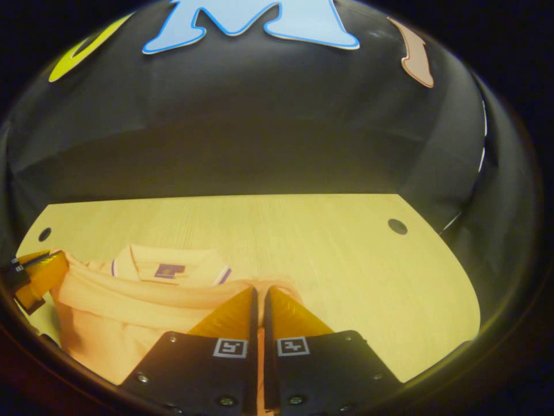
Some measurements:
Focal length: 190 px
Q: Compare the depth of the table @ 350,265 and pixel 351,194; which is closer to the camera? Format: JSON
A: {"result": "table @ 350,265"}
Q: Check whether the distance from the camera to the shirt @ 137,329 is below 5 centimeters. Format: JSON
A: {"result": false}
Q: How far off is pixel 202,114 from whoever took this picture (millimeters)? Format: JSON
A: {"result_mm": 235}
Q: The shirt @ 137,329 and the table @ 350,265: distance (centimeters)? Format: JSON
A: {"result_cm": 30.1}
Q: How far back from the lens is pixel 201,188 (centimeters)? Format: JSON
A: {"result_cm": 33.5}
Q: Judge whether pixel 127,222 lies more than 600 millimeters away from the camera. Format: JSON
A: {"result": false}
